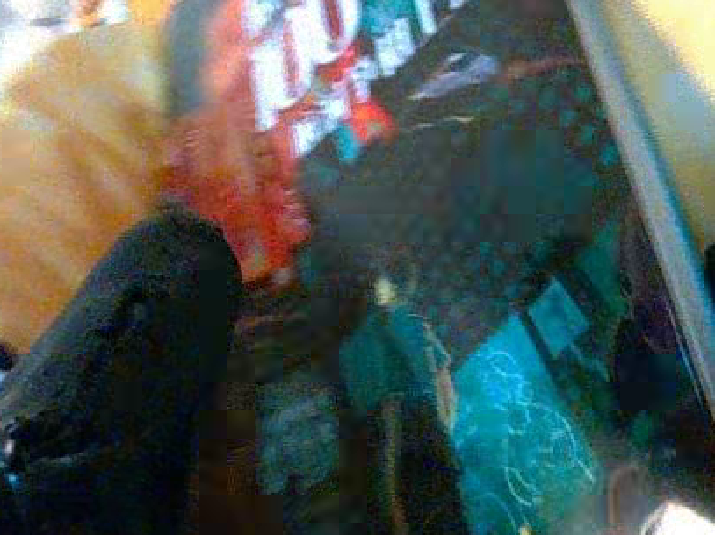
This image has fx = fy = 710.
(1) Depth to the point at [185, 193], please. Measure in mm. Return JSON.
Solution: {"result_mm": 206}
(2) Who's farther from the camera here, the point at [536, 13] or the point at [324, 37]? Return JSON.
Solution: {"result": "point at [324, 37]"}
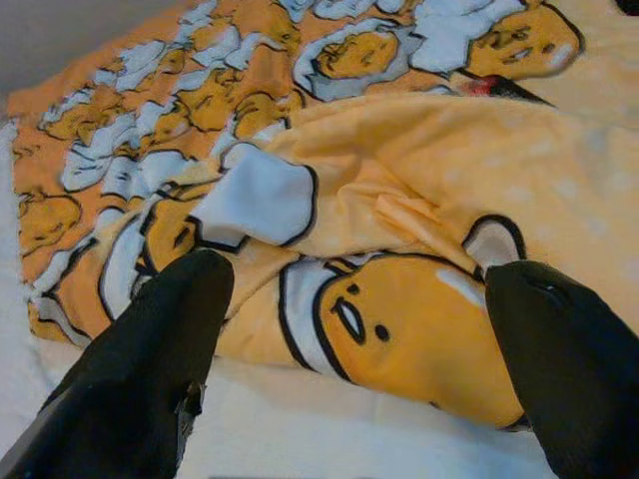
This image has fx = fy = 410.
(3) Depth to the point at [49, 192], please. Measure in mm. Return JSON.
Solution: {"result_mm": 612}
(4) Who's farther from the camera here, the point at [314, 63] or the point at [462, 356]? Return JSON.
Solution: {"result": "point at [314, 63]"}
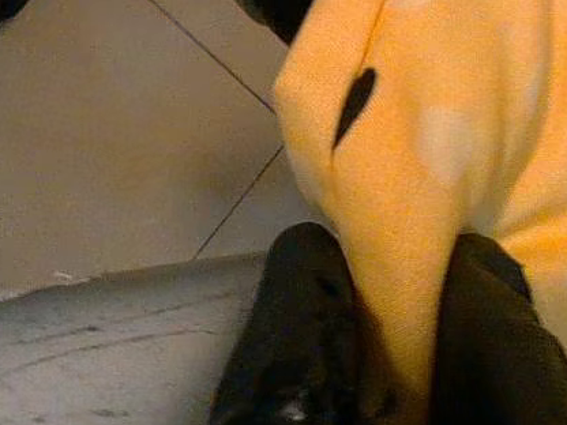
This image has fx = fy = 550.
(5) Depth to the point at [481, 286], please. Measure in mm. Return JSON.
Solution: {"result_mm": 69}
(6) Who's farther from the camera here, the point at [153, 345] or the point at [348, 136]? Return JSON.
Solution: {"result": "point at [153, 345]"}
